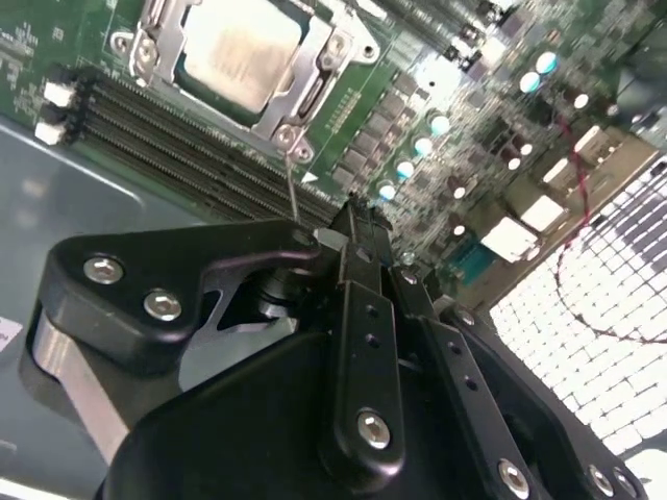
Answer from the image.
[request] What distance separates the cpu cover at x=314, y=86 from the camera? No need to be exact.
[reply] About 18 centimetres from the camera.
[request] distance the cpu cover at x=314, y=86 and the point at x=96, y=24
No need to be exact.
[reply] Approximately 10 centimetres.
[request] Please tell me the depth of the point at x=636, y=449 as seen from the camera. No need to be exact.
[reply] Close to 12 centimetres.
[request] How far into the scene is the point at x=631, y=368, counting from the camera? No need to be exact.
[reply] About 13 centimetres from the camera.
